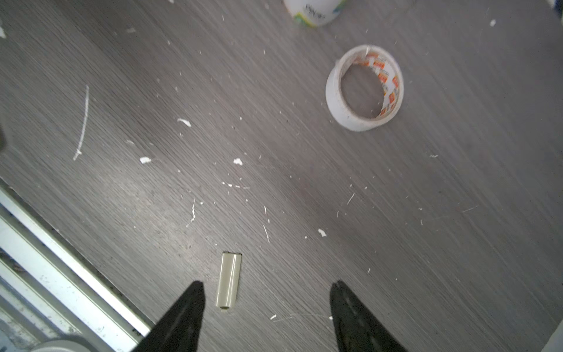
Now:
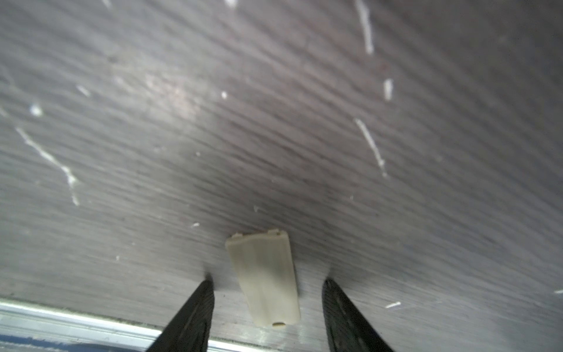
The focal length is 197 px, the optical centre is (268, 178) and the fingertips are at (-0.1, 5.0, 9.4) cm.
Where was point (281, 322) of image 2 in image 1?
[226, 306]
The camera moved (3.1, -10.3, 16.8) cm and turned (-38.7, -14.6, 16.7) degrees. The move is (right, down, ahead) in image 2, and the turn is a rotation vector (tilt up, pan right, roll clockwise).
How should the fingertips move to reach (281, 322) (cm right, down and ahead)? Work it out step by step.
In image 1: (226, 306)
Lens distortion: small
Corrected for the turn = (226, 306) rotated by (38.7, 14.6, -16.7) degrees = (295, 158)
Disparity in y = 158 − 322 = -164 px
Pixels from centre = 158 − 178 = -20 px
Depth = (focal length × move down − pixels from centre × move ahead) / disparity = (197 × (-10.3) − (-20) × 16.8) / (-164) = (-2029.1 − (-336)) / (-164) = -1693.1 / (-164) = 10.3 cm
Right of the camera ≈ 0.7 cm
Down from the camera ≈ 7.0 cm
From the fingertips = (right, down, depth) − fingertips = (0.7, 7.0, 10.3) − (-0.1, 5.0, 9.4) = (0.8, 2.0, 0.9) cm
Between the fingers? no
